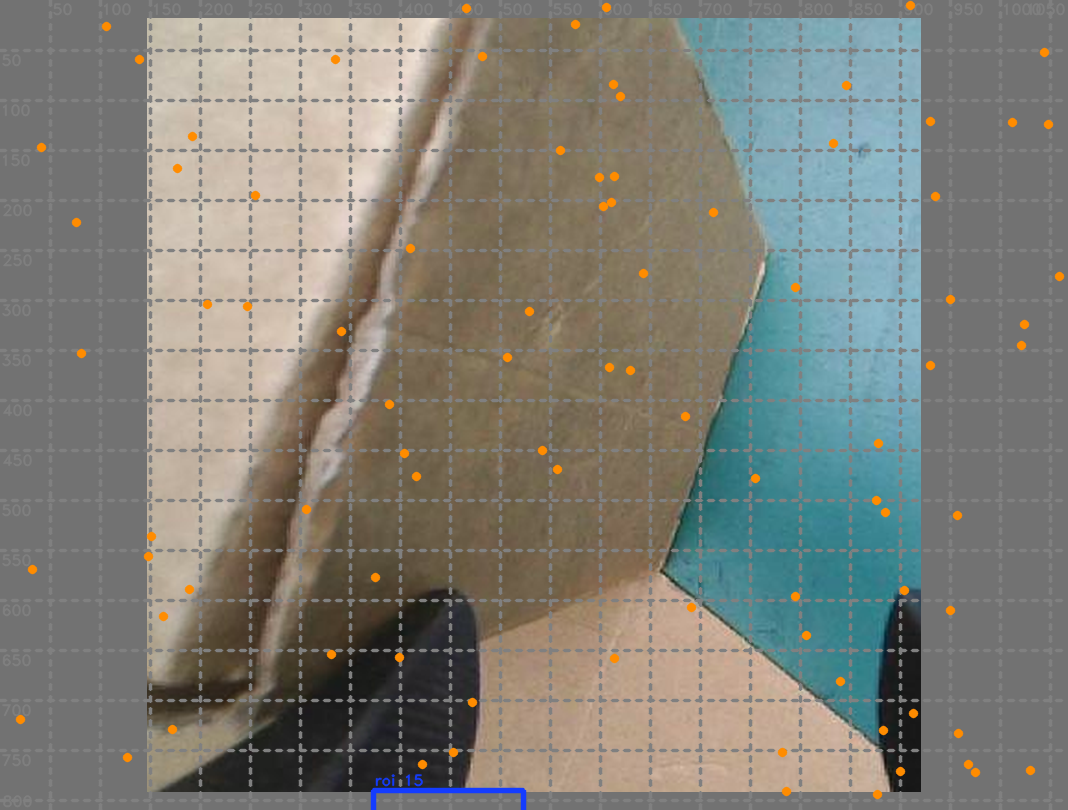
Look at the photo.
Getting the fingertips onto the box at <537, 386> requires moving 19 millimeters left, 32 millimeters up and 19 millimeters forward.
